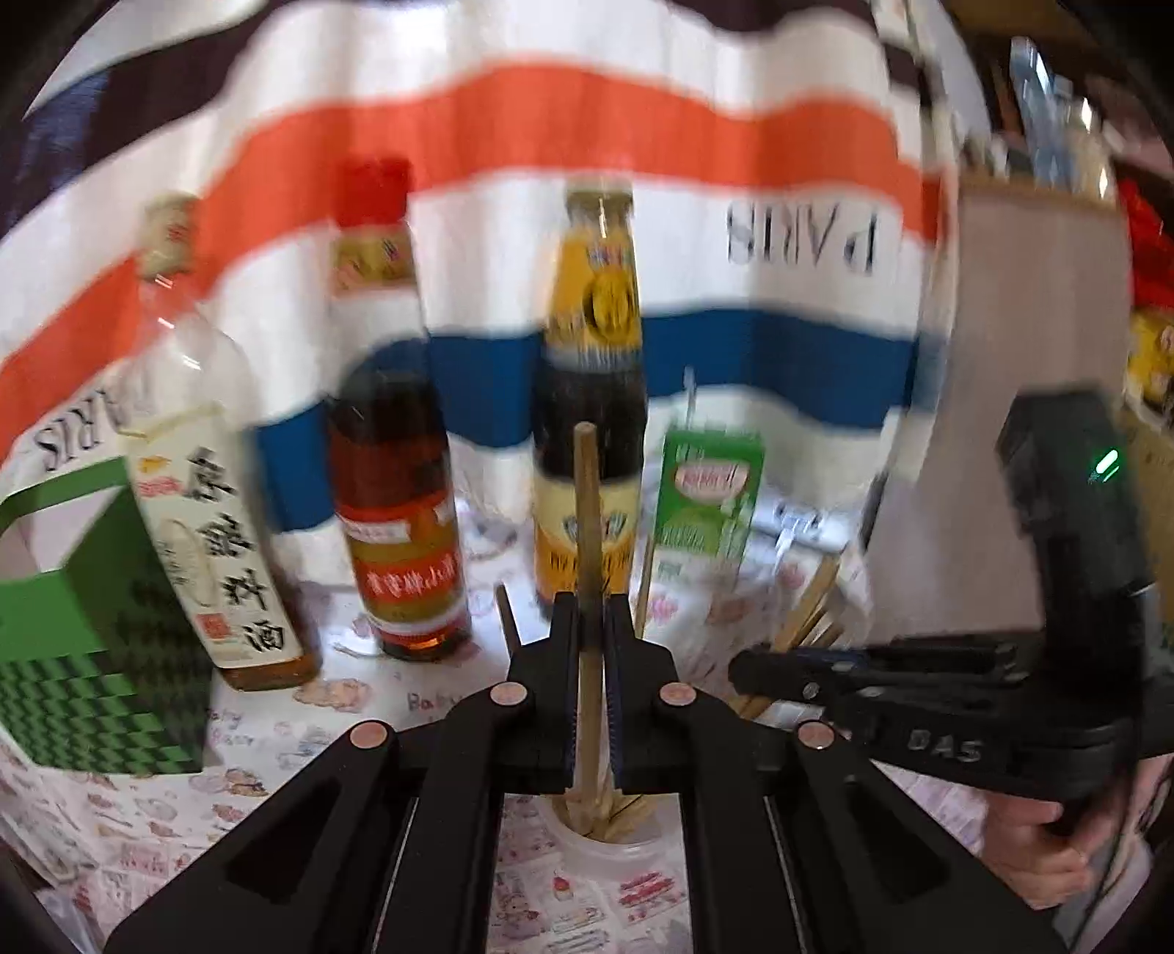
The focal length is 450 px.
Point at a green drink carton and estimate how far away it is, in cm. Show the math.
Position in the image: (711, 475)
Opposite edges: (658, 502), (753, 512)
Size in the image = sqrt((753 - 658)^2 + (512 - 502)^2) = 96 px
True size ≈ 6.3 cm
Depth = focal length * true size / size in the image = 450 * 6.3 / 96 = 29.5 cm
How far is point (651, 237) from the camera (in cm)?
22.3
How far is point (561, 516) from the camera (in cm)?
23.0
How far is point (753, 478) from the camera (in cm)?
26.8
